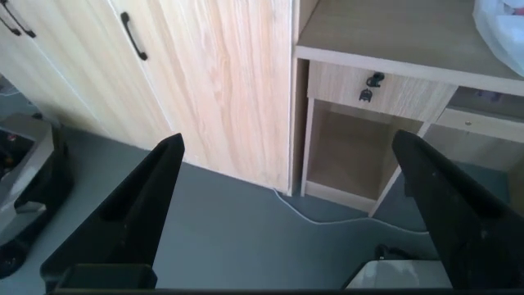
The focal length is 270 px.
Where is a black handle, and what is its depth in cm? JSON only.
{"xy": [124, 15], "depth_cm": 61.7}
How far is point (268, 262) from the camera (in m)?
0.956
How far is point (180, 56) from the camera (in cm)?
66.8
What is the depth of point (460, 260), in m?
0.086
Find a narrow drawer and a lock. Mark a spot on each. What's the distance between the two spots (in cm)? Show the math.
Narrow drawer: pixel (408, 97), depth ~ 58.2 cm
Lock: pixel (366, 94), depth ~ 59.3 cm
Difference across the image ~ 8.8 cm
Depth difference = 59.3 - 58.2 = 1.1 cm
Distance = sqrt(difference across the image**2 + depth difference**2) = sqrt(8.8**2 + 1.1**2) = 8.9 cm
